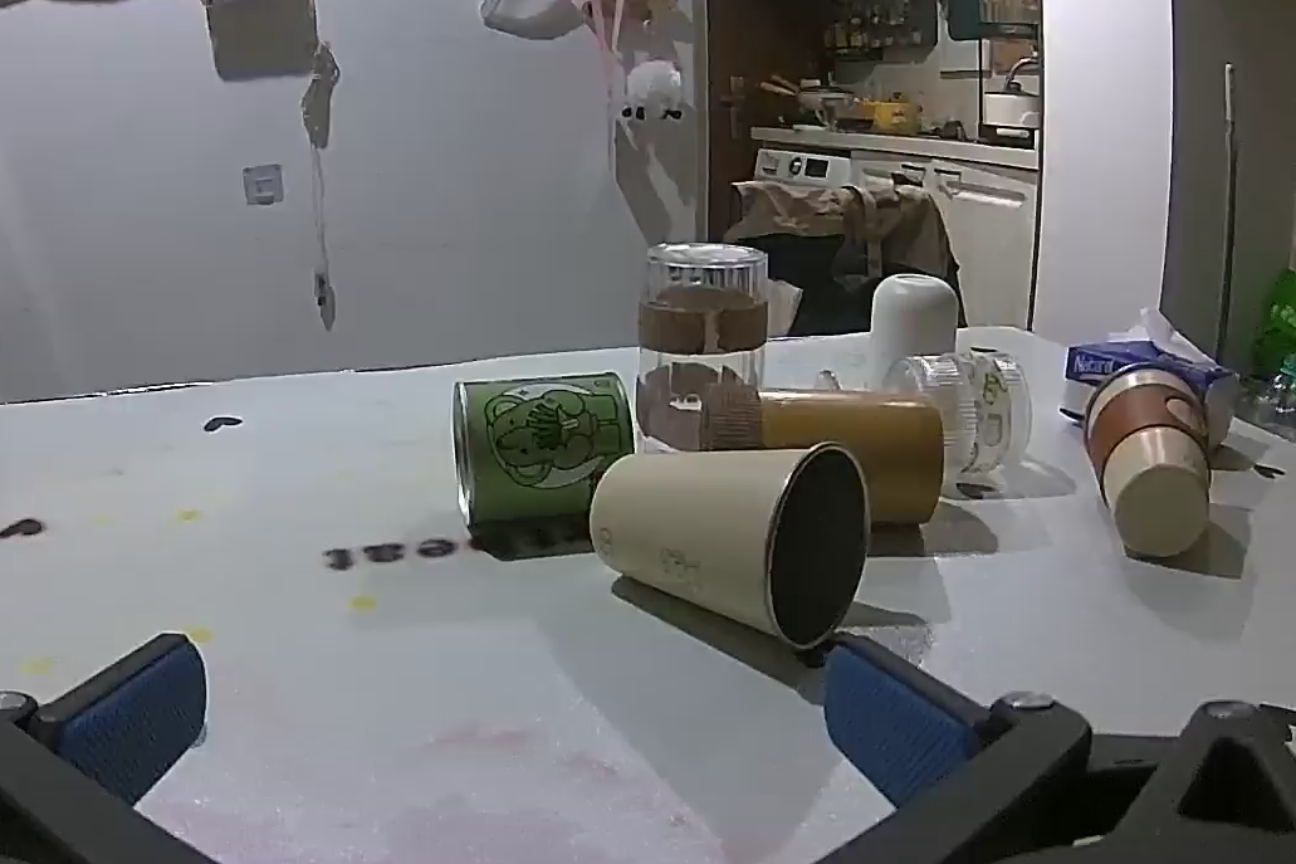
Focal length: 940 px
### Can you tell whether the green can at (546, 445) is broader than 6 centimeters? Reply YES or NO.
YES

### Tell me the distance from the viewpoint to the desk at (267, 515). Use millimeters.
That's 504 millimeters.

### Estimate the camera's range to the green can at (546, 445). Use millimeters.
It's roughly 452 millimeters from the lens.

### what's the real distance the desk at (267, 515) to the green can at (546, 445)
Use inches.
Looks like 6.5 inches.

